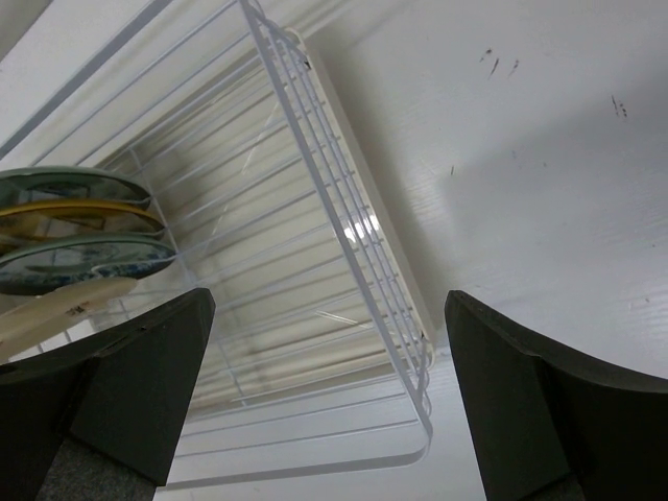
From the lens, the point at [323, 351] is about three hundred eighty-six millimetres away.
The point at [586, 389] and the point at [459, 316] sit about sixty-eight millimetres from each other.
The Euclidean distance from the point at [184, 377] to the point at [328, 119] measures two hundred fifty-eight millimetres.
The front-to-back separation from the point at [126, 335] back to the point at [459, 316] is thirty-five millimetres.
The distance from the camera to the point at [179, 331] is one hundred twenty millimetres.
